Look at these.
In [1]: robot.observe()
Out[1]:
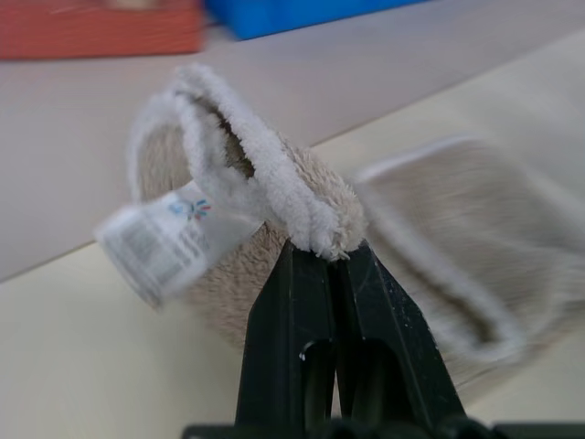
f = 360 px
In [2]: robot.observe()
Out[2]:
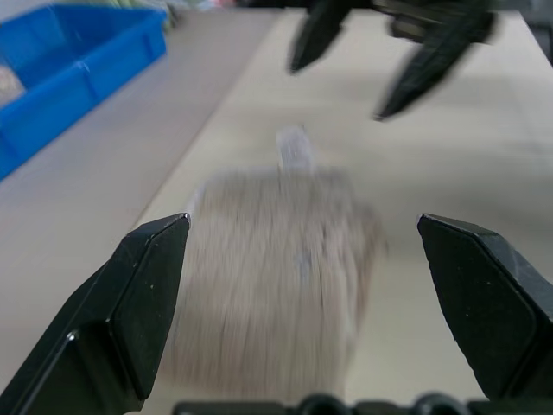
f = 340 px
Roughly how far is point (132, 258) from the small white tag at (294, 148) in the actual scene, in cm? 26.8 centimeters
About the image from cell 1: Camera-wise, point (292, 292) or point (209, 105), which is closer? Point (292, 292)
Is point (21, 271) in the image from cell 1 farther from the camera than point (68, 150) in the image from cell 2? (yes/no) No
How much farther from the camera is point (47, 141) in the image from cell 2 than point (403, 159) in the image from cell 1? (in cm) 10.4 centimeters
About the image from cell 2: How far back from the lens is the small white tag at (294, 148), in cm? 32.5 centimeters
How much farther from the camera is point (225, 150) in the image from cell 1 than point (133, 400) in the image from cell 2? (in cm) 2.4 centimeters
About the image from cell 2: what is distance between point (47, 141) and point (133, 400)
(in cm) 38.3 centimeters
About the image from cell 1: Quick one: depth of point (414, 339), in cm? 6.2 centimeters
